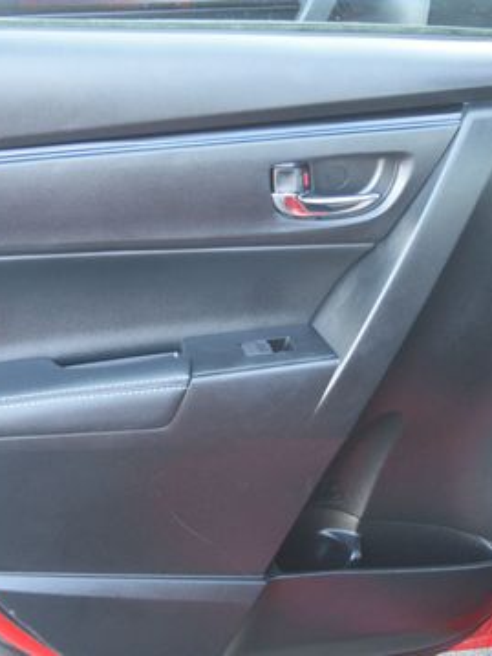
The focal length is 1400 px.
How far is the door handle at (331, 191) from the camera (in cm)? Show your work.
Edges: (270, 194), (389, 181)
Real span ≈ 10.0 cm
Apparent span = √((389 − 270)² + (194 − 181)²) = 120 px
Depth = focal length × real span / apparent span = 1400 × 10.0 / 120 = 116.7 cm
